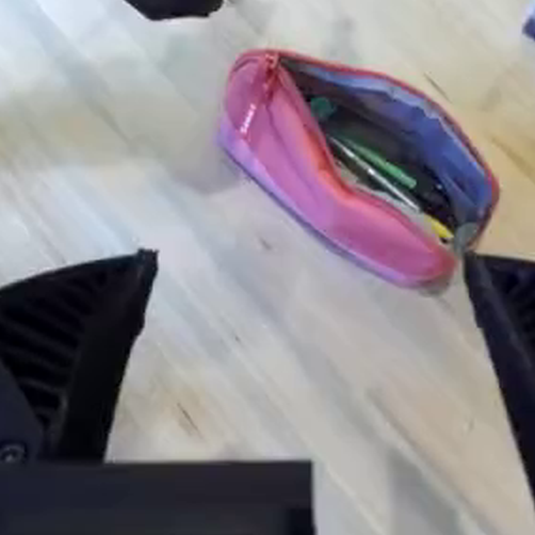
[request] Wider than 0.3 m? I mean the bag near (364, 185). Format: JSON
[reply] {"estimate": false}
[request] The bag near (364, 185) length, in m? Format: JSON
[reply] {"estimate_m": 0.226}
